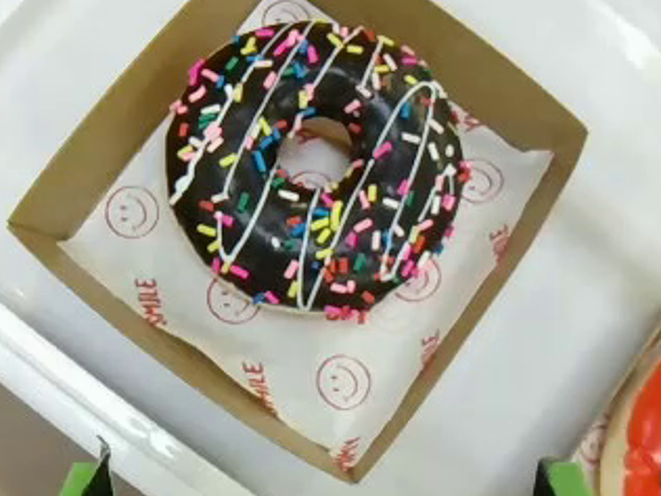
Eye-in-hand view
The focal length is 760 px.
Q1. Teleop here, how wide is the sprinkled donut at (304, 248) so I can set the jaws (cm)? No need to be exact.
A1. 9 cm.

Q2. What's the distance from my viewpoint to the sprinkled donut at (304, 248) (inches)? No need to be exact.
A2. 8 in.

